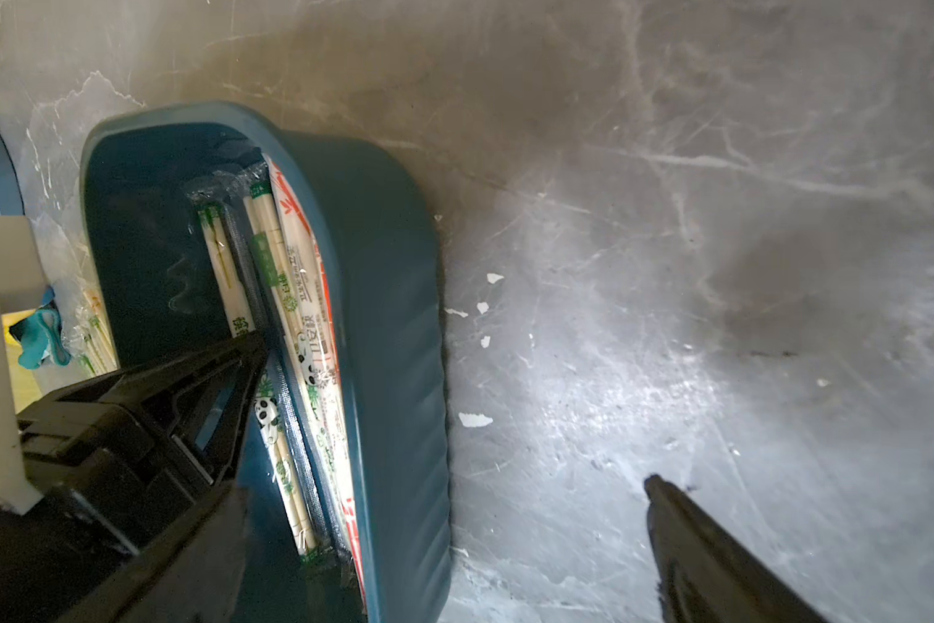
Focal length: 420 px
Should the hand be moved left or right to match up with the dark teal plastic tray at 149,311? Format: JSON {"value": "left"}
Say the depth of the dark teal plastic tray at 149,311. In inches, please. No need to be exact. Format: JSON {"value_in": 8}
